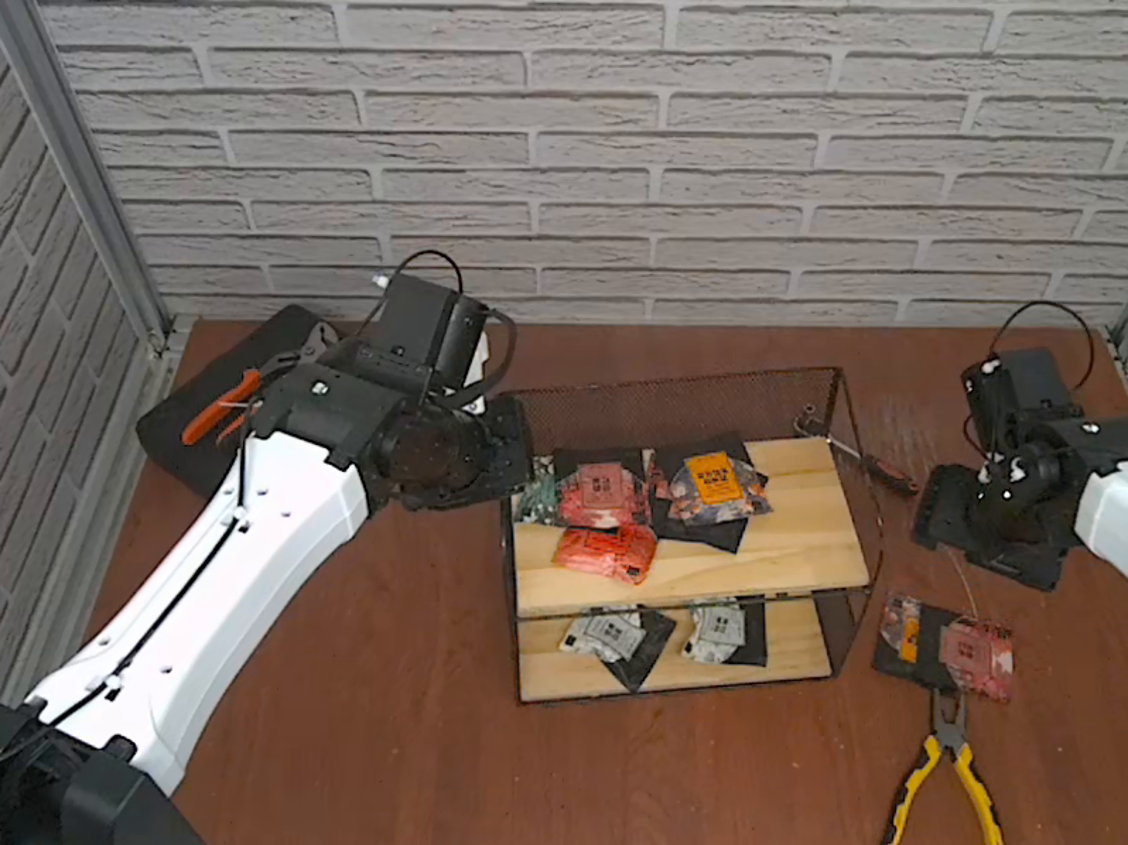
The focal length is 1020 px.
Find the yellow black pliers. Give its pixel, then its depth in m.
(947, 707), 0.923 m
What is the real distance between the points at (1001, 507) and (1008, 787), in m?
0.309
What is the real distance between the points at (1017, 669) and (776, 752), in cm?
24.8
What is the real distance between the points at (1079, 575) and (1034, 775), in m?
0.223
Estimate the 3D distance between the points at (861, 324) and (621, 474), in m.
0.515
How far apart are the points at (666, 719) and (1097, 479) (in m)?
0.462
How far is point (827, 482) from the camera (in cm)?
88.2
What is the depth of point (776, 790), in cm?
88.6
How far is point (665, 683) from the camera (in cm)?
94.1
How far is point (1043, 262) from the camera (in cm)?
119.6
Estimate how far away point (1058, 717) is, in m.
0.933
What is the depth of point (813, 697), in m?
0.939
